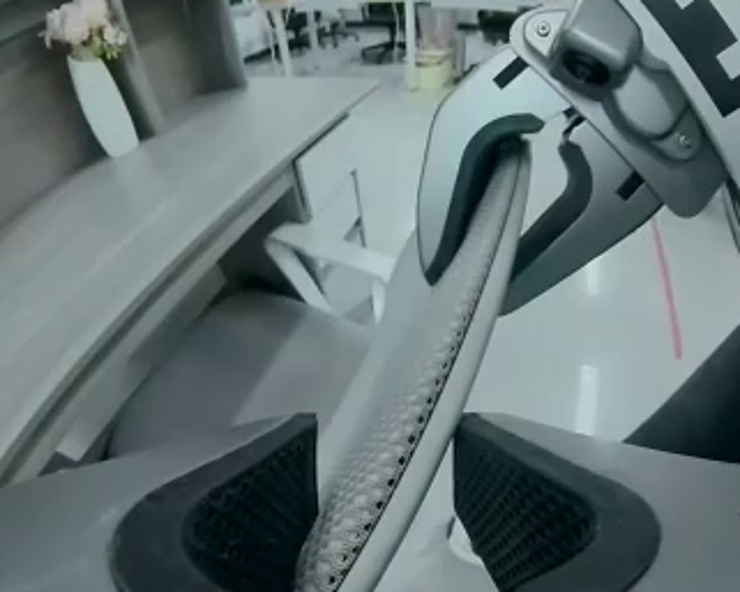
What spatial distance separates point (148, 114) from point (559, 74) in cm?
71.4

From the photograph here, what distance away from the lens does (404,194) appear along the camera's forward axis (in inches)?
63.79

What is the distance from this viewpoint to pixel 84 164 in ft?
1.782

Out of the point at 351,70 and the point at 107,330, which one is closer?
the point at 107,330

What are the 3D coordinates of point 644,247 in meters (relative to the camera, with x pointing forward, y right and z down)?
(1.187, 1.115, -0.168)

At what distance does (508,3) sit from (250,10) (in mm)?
2263

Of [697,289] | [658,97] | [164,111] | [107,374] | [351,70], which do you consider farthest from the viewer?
[351,70]

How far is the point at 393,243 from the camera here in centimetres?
142.4

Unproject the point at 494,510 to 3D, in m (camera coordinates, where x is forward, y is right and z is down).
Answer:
(0.096, 0.037, 0.066)

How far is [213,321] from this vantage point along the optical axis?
31.27 inches

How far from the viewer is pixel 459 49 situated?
2.446 metres

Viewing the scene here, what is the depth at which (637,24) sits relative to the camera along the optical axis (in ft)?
0.227

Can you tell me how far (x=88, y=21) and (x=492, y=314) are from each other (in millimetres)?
664

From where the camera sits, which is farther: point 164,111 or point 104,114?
point 164,111

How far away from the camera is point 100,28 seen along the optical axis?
1.201ft

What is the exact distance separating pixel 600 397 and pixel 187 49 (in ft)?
4.619

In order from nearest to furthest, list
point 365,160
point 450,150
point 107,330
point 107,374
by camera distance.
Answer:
point 450,150, point 107,330, point 107,374, point 365,160

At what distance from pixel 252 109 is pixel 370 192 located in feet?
3.600

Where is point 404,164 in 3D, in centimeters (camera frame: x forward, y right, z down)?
(178.7, 18.8, -71.0)

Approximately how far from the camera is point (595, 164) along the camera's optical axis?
0.115m

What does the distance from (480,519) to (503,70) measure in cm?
16.4

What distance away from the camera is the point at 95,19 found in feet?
1.146

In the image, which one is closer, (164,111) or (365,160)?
(164,111)
